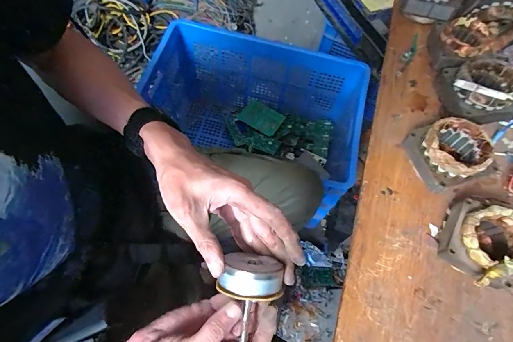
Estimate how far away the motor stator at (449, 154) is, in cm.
36.9
